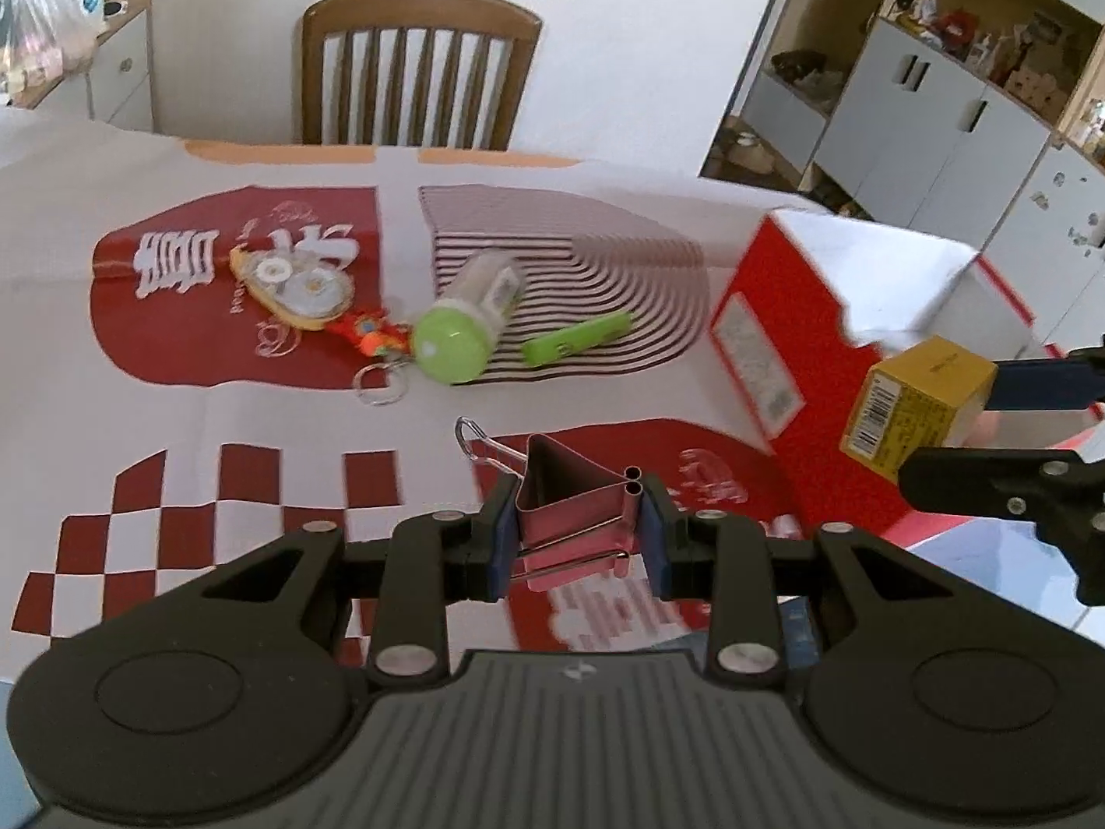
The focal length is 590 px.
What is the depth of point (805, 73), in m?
2.640
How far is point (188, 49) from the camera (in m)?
0.820
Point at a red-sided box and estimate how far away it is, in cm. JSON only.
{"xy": [824, 295], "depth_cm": 31.8}
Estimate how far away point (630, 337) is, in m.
0.402
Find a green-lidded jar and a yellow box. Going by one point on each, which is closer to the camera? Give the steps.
Green-lidded jar: at (456, 337), depth ≈ 30.9 cm
Yellow box: at (923, 396), depth ≈ 14.6 cm
Depths: 14.6 < 30.9
Closer: yellow box
